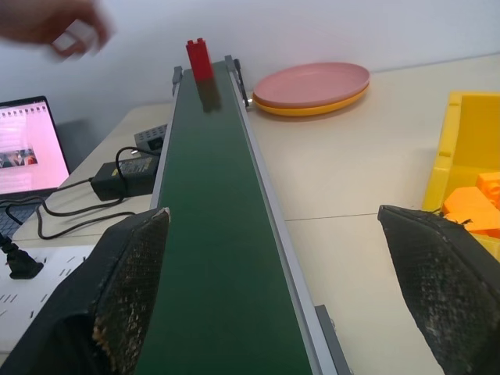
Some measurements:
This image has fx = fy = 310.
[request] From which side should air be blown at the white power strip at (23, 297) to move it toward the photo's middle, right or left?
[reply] left
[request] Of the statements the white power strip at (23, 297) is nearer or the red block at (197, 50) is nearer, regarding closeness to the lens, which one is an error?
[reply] the red block is nearer
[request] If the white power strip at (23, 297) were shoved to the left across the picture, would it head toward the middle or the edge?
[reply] the edge
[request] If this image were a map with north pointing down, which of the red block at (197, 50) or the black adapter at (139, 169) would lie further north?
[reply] the black adapter
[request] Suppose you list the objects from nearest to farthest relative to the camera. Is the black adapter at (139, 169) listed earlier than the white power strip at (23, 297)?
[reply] no
